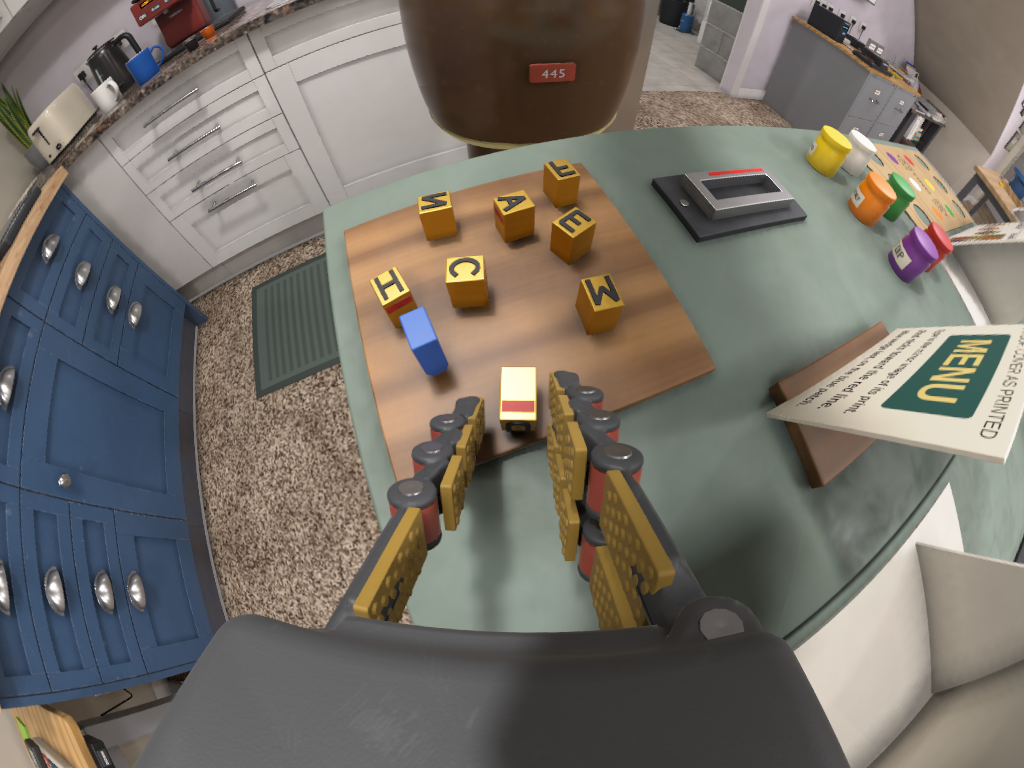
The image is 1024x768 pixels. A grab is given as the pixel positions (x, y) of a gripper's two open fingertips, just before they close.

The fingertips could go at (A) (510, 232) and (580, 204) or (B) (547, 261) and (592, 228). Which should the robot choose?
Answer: B

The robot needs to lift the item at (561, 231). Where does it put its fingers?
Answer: [[532, 259], [603, 228]]

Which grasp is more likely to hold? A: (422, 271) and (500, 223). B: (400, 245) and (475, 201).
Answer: B

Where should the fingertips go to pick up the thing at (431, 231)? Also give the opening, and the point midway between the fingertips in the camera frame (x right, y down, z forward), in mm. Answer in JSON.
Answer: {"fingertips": [[409, 229], [469, 216]], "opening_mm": 43, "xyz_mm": [-50, -112, 248]}

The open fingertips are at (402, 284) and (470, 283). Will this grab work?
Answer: No

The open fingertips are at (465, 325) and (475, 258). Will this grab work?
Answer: Yes

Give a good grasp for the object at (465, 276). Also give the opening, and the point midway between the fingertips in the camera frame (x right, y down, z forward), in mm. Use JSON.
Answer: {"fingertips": [[433, 291], [505, 288]], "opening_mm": 44, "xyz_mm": [-26, -57, 228]}

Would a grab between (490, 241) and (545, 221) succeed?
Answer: Yes

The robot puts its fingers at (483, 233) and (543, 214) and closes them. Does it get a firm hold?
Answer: Yes

